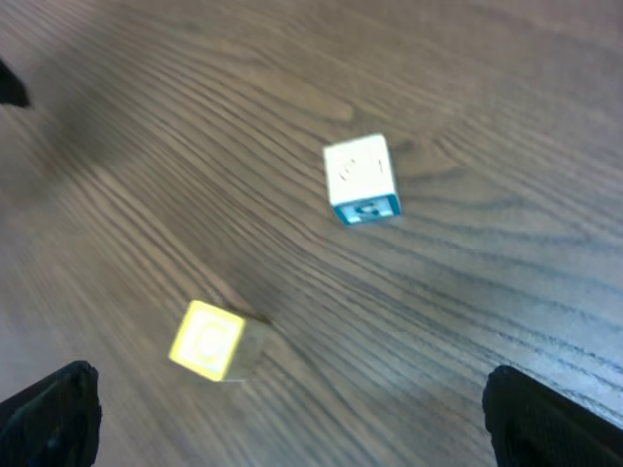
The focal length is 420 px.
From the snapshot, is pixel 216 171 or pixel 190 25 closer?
pixel 216 171

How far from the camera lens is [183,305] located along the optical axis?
239mm

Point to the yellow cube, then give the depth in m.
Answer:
(208, 340), 0.193 m

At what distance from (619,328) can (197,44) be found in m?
0.302

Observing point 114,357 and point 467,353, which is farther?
point 114,357

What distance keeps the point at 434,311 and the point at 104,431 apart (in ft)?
0.623

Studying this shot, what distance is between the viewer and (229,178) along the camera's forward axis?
25.7cm

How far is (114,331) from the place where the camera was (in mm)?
248

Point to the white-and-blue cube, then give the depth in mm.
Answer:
(360, 179), 195 mm

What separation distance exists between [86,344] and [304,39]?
0.772 feet

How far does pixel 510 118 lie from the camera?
8.43 inches

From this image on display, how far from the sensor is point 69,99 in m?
0.330

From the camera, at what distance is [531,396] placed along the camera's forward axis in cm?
7.8

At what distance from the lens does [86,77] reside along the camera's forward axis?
332 millimetres

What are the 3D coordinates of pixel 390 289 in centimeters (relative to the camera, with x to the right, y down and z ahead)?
(3.8, 2.7, 20.6)

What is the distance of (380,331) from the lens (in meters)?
0.202

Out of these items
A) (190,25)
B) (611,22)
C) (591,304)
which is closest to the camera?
(591,304)

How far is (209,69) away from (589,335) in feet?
0.883

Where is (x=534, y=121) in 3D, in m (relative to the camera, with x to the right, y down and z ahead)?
(0.110, -0.056, 0.210)
